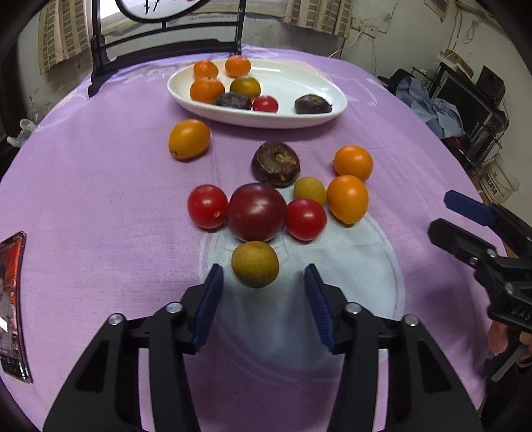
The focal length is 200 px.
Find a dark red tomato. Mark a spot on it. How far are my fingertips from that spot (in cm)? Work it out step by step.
Where the fingertips would meet: pixel (262, 272), depth ≈ 13.1 cm
Dark red tomato: pixel (207, 200), depth ≈ 12.7 cm
Forward = object depth − fingertip depth = 12.7 − 13.1 = -0.4 cm
Right of the fingertips ≈ -3.5 cm
Down from the fingertips ≈ -4.7 cm
Total distance = √(forward² + right² + down²) = √((-0.4)² + (-3.5)² + (-4.7)²) = 5.9 cm
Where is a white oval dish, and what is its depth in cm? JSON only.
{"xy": [287, 83], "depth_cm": 30.3}
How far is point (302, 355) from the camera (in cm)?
10.4
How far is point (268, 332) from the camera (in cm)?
11.1
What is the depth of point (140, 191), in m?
0.152
